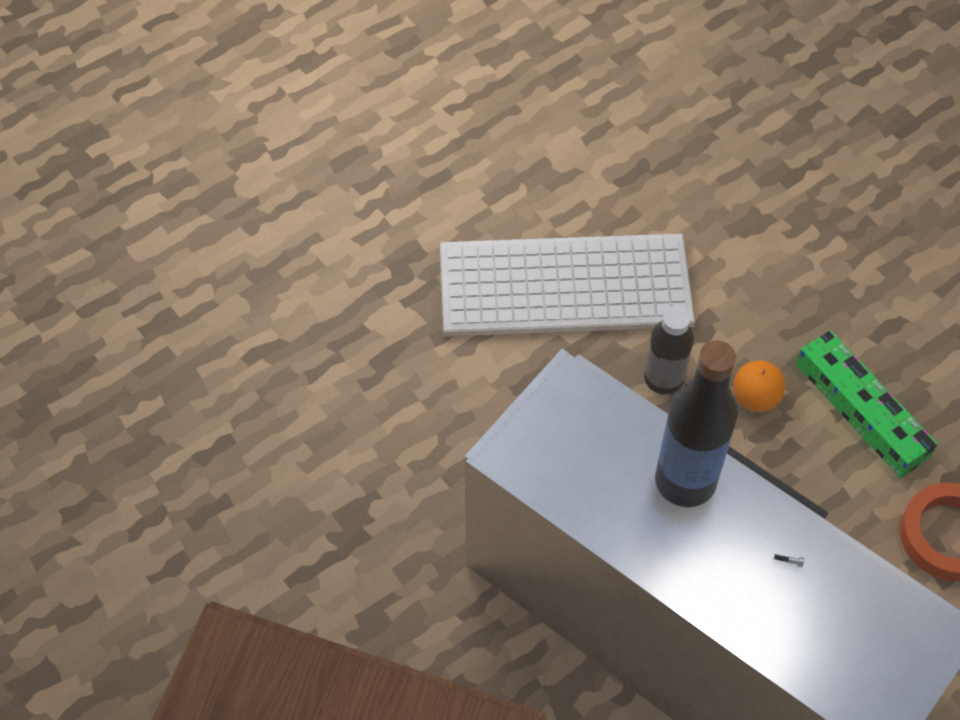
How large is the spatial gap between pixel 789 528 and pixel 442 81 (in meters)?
0.874

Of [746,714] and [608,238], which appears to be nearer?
[746,714]

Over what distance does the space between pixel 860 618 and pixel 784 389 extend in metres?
0.425

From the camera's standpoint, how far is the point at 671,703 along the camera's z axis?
163.9 cm

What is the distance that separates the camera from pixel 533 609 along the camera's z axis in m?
1.714

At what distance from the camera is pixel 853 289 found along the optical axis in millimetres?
1946

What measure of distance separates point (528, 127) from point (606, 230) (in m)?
0.189

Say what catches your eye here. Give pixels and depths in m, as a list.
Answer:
- box [866,404]: 1.821 m

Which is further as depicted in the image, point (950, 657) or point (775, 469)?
point (775, 469)

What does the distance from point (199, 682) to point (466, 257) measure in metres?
0.723

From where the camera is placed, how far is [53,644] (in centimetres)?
171.0

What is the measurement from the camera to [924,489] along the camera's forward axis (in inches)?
70.13

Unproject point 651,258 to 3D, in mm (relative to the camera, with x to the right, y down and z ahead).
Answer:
(209, -124, 1948)

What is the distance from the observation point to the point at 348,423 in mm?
1849

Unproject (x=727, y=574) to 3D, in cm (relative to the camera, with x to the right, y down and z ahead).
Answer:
(23.0, 19.9, 148.0)

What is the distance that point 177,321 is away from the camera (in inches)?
75.55

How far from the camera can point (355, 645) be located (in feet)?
5.613

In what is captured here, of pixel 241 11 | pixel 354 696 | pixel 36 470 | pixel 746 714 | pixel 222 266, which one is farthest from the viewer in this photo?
pixel 241 11
